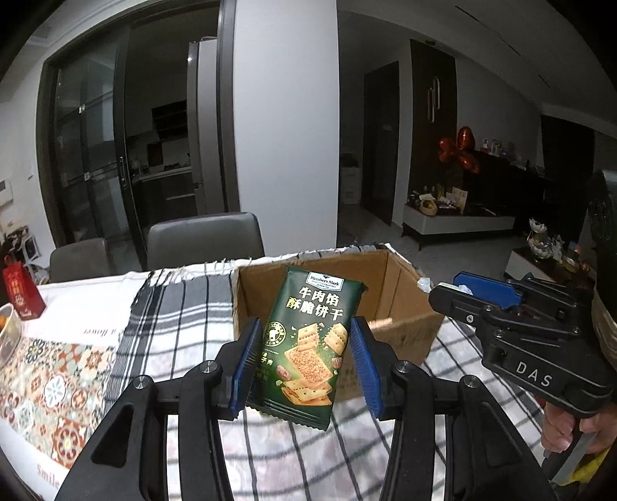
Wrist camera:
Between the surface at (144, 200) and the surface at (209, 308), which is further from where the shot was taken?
the surface at (144, 200)
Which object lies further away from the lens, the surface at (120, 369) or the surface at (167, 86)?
the surface at (167, 86)
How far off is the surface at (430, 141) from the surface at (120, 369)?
281 cm
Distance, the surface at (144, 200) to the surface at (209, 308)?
326 cm
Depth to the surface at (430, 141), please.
202 cm
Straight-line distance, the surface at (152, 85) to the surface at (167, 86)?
27 cm
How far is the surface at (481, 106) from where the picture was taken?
188 cm
